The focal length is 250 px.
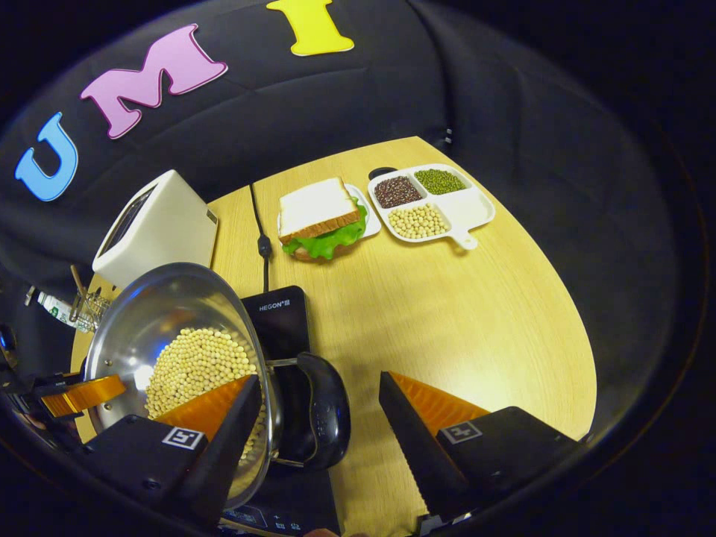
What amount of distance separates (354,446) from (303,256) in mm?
251

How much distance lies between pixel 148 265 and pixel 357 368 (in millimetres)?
293

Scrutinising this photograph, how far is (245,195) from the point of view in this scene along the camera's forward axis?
0.46 m

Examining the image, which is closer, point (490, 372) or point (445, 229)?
point (490, 372)

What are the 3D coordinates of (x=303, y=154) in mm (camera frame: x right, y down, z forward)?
(-139, -365, 588)

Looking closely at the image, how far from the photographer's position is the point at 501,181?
63.2cm

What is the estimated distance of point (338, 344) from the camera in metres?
0.23

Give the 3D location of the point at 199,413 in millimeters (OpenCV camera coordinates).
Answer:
(-70, 78, 73)

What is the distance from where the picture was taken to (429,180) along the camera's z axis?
1.117 ft

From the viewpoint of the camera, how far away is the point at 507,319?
21.4 cm

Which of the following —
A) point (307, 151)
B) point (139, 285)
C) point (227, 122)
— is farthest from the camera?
point (307, 151)

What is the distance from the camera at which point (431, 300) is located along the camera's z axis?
0.25m

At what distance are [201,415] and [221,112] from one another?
2.144ft

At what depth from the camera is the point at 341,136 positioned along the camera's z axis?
585 millimetres

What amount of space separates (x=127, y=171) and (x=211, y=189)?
27.6cm

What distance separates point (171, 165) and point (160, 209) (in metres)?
0.36

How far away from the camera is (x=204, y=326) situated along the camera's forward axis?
213 millimetres

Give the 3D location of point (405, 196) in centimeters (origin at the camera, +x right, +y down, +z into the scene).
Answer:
(7.2, -11.8, 33.3)

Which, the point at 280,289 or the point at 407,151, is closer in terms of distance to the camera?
the point at 280,289

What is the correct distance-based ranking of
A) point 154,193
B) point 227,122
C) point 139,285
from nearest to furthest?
point 139,285 < point 154,193 < point 227,122

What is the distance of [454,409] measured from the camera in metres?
0.09

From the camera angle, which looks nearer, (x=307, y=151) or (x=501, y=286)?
(x=501, y=286)

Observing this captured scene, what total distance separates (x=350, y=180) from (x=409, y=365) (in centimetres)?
35.2
